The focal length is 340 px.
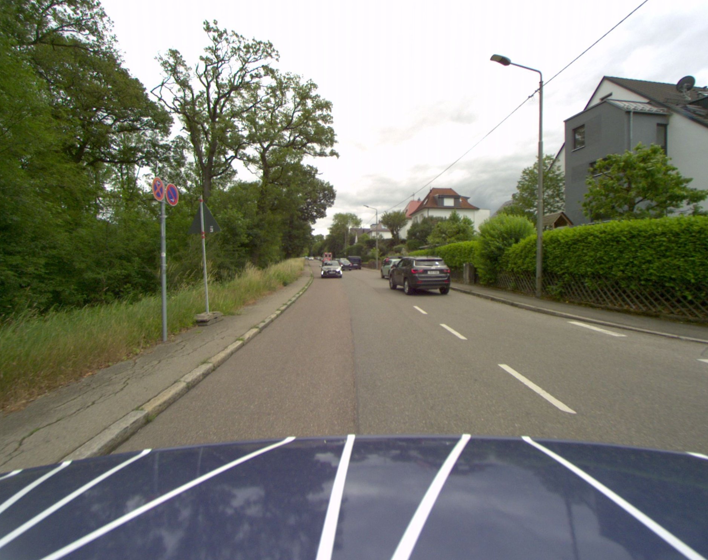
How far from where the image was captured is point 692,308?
789cm

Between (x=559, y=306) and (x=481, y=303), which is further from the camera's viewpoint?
(x=481, y=303)

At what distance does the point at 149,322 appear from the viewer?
6153 millimetres

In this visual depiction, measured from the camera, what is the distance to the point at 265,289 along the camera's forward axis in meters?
14.7

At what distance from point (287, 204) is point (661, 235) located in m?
27.1

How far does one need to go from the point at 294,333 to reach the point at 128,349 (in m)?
3.31

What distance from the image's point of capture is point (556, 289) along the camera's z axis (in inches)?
440

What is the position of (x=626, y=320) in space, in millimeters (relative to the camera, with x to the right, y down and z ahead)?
(6685, 995, 8469)

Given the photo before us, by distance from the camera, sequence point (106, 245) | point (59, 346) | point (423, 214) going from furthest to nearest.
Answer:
point (423, 214), point (106, 245), point (59, 346)

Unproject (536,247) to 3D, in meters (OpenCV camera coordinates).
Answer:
(6.55, -1.19, 12.24)

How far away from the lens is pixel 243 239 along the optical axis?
20507 millimetres

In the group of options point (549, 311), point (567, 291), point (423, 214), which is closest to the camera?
point (549, 311)

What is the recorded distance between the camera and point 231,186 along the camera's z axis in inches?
1521

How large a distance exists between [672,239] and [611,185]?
4.40m

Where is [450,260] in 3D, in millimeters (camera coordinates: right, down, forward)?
(6024, -1223, 21258)

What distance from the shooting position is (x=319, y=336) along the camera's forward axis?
7.51 m

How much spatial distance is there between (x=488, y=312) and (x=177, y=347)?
336 inches

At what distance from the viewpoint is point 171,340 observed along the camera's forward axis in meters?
6.80

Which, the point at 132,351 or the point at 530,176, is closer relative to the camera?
the point at 132,351

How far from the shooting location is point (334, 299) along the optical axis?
14024 mm

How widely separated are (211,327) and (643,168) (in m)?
13.4

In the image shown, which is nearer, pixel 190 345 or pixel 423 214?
pixel 190 345

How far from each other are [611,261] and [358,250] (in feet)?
183
